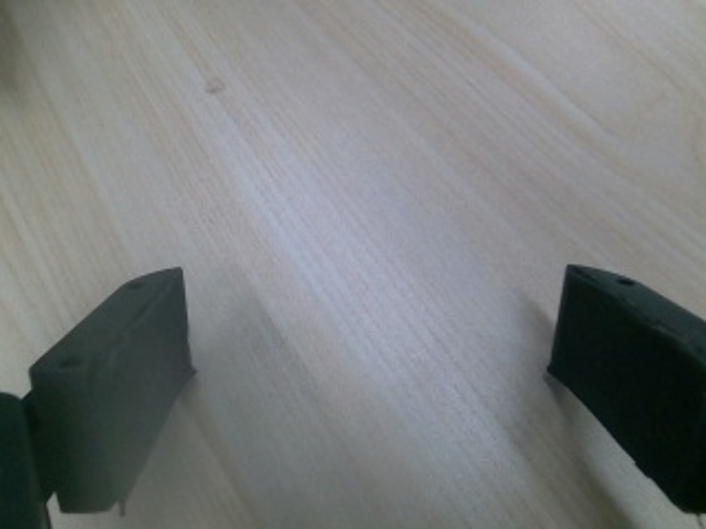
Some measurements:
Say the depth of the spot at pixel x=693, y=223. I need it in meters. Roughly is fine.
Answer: ~0.12 meters
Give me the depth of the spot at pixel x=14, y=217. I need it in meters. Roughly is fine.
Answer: ~0.12 meters
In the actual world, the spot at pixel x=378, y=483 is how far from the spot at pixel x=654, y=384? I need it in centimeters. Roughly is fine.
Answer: ~5 centimeters
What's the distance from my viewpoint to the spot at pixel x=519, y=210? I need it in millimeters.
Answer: ~121 millimeters
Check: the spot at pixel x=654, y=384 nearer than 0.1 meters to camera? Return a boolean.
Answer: true
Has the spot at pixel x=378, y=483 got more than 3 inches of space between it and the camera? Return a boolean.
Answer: true
